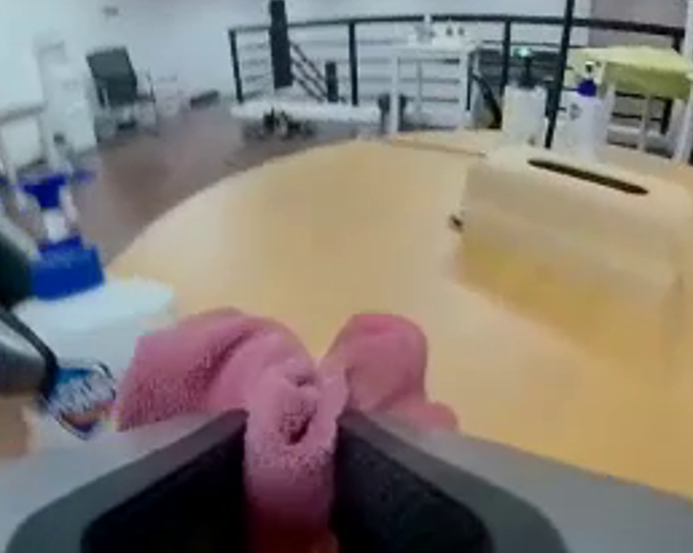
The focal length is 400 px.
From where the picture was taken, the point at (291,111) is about 335.4 centimetres away.
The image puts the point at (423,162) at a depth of 65.5 centimetres.
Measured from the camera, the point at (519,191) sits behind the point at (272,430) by 30.2 centimetres.
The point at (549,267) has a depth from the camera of 39.1 centimetres.
